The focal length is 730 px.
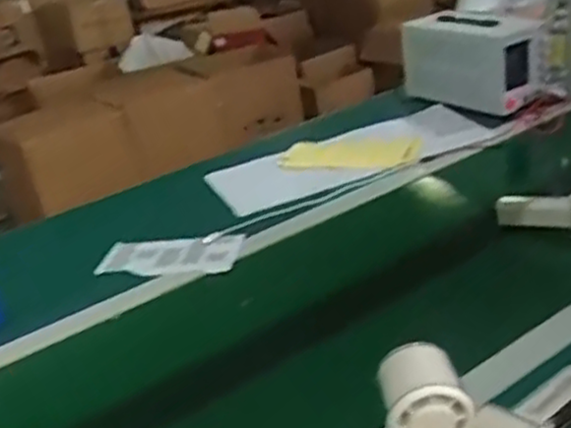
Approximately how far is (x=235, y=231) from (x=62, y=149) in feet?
4.66

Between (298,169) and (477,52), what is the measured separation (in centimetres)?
37.8

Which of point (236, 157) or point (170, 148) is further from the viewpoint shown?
point (170, 148)

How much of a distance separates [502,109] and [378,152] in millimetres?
295

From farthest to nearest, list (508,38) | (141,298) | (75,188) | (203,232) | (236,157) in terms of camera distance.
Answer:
1. (75,188)
2. (236,157)
3. (508,38)
4. (203,232)
5. (141,298)

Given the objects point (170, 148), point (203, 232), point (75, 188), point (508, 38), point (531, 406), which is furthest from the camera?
point (75, 188)

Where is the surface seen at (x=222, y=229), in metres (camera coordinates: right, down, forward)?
(-0.091, 0.023, 1.074)

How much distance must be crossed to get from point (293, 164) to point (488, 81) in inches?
15.31

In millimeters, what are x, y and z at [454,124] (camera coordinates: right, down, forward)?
(295, -156, 1273)

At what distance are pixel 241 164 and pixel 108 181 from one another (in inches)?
43.65

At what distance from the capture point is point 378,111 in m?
1.44

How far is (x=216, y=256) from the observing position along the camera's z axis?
3.262 ft

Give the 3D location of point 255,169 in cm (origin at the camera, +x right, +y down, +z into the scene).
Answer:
(-5.1, -7.6, 127.5)

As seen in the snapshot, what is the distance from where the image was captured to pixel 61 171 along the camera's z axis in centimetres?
234.5

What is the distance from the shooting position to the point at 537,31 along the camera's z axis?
50.32 inches

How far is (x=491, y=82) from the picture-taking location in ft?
4.30

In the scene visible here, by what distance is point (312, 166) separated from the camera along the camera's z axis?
1.25 metres

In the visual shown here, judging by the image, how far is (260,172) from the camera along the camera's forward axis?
127.4cm

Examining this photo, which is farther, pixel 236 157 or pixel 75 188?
pixel 75 188

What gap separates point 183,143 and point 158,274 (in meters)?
1.12

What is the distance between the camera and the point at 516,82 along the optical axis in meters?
1.29

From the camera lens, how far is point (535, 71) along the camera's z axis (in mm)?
1315
